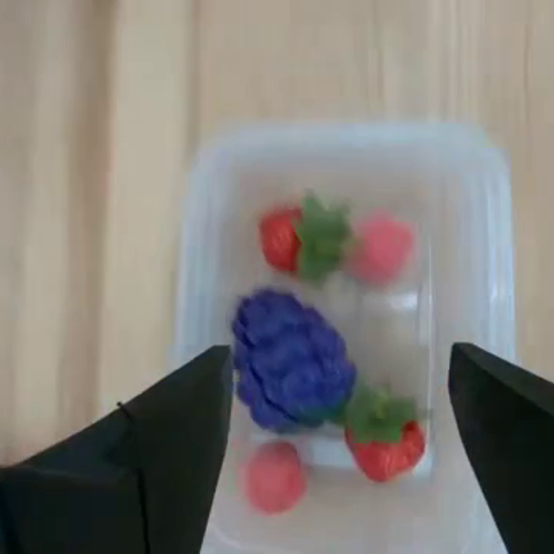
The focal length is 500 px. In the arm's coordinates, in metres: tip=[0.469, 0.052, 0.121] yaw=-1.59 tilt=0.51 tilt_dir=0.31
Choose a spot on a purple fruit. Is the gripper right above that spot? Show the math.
Purple fruit: pixel (293, 357)
Where the gripper would land: (362, 351)
Error right in the picture ≈ -0.024 m
Error up in the picture ≈ -0.001 m
Picture right, in the arm's axes = (cos(yaw), sin(yaw)) = (cos(-1.59), sin(-1.59)) = (-0.019, -1.000)
Picture up, in the arm's axes = (-sin(yaw), cos(yaw)) = (1.000, -0.019)
Move = error right · picture right + error up · picture up = -0.024 · (-0.019, -1.000) + (-0.001) · (1.000, -0.019) = (-0.001, 0.024) m
New position = tip + move = (0.469, 0.052) + (-0.001, 0.024) = (0.468, 0.076) m
Distance to move = √((-0.001)² + 0.024²) = 0.024 m
Lined up (within 0.02 m)? 0.024 ≥ 0.02, so no
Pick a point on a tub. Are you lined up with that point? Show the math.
Tub: pixel (200, 231)
Where the gripper would land: (362, 351)
Error right in the picture ≈ -0.077 m
Error up in the picture ≈ 0.059 m
Picture right, in the arm's axes = (cos(yaw), sin(yaw)) = (cos(-1.59), sin(-1.59)) = (-0.019, -1.000)
Picture up, in the arm's axes = (-sin(yaw), cos(yaw)) = (1.000, -0.019)
Move = error right · picture right + error up · picture up = -0.077 · (-0.019, -1.000) + 0.059 · (1.000, -0.019) = (0.060, 0.076) m
New position = tip + move = (0.469, 0.052) + (0.060, 0.076) = (0.529, 0.128) m
Distance to move = √(0.060² + 0.076²) = 0.097 m
Lined up (within 0.02 m)? 0.097 ≥ 0.02, so no
